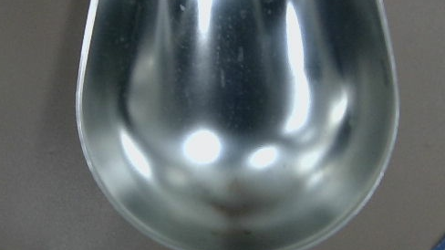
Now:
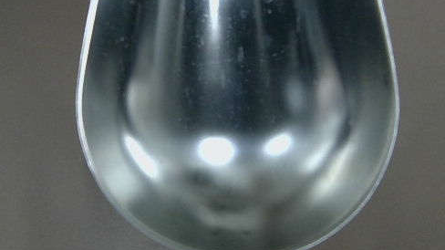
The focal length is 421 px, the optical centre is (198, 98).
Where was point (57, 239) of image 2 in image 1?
out of view
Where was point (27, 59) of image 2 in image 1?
[3, 3]
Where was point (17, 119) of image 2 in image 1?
out of view
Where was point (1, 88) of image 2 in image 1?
out of view
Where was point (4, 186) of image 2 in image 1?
out of view
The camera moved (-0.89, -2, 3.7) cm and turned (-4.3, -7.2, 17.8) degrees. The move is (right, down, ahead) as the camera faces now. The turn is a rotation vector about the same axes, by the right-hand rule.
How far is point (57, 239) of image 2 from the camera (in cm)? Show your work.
Same point in image 1: out of view, so can't triangulate
Depth by eye: about 24.3 cm
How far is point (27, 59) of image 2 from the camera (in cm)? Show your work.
Same point in image 1: (3, 3)
Lens distortion: small
Corrected for the turn = (3, 3) rotated by (4.3, 7.2, -17.8) degrees = (38, 30)
Shift in y = 30 - 59 = -29 px
Pixels from centre = 30 - 98 = -68 px
Depth = (focal length * move down - pixels from centre * move ahead) / shift = (421 * (-2) - (-68) * 3.7) / (-29) = (-842 - (-251.6)) / (-29) = -590.4 / (-29) = 20.4 cm
